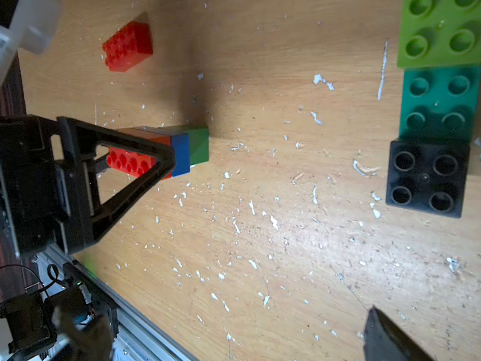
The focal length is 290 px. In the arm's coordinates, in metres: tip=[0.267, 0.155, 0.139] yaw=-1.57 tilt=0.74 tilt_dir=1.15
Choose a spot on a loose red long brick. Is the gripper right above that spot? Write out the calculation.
Loose red long brick: at (128, 45)
Going straight down, the gripper lands at: (357, 215)
Gap right in the picture ≈ -0.240 m
Gap up in the picture ≈ 0.128 m
Picture right, in the arm's axes = (cos(yaw), sin(yaw)) = (cos(-1.57), sin(-1.57)) = (0.001, -1.000)
Picture up, in the arm's axes = (-sin(yaw), cos(yaw)) = (1.000, 0.001)
Move = gap right · picture right + gap up · picture up = -0.240 · (0.001, -1.000) + 0.128 · (1.000, 0.001) = (0.128, 0.240) m
Target = tip + move = (0.267, 0.155) + (0.128, 0.240) = (0.395, 0.395) m
Distance to move = √(0.128² + 0.240²) = 0.272 m
Lined up (within 0.02 m)? 0.272 ≥ 0.02, so no
